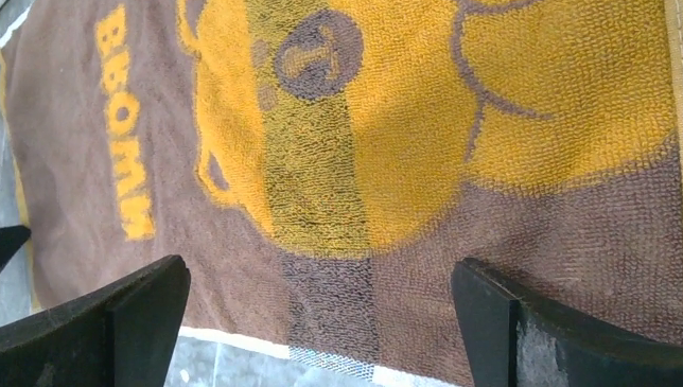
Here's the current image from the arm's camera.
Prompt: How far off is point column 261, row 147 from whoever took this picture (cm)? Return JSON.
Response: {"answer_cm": 21.1}

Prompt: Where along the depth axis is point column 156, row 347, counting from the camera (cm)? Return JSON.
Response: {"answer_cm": 12.2}

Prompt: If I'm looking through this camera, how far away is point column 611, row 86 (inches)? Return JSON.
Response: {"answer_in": 4.9}

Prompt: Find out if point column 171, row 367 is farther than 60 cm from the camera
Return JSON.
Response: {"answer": false}

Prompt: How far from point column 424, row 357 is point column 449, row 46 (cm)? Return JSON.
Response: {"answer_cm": 10.8}

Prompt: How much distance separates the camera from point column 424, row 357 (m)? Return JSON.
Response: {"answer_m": 0.164}

